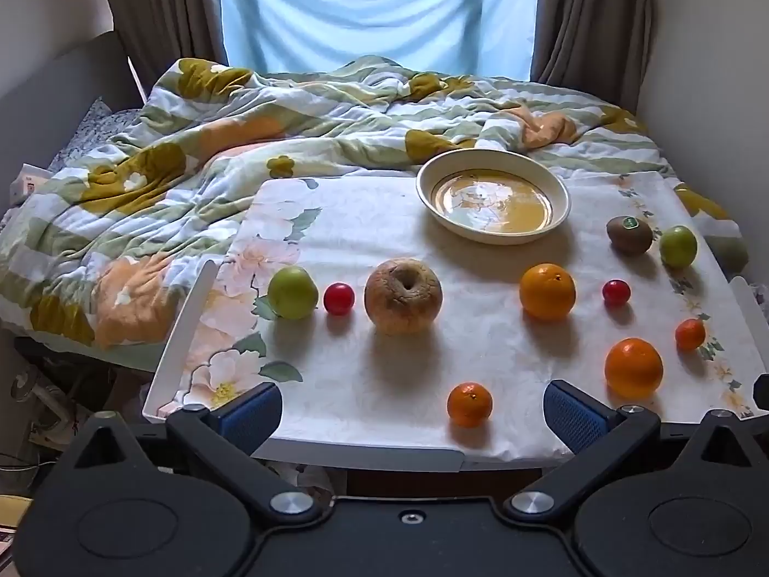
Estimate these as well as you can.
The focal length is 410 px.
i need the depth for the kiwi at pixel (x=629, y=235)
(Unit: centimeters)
43.9
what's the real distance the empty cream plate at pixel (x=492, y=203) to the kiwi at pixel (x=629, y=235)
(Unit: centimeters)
17.9
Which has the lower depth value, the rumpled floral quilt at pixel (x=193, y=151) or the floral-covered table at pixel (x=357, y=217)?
floral-covered table
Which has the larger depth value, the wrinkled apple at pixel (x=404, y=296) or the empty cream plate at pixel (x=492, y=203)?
empty cream plate
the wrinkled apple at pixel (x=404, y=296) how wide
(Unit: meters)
0.069
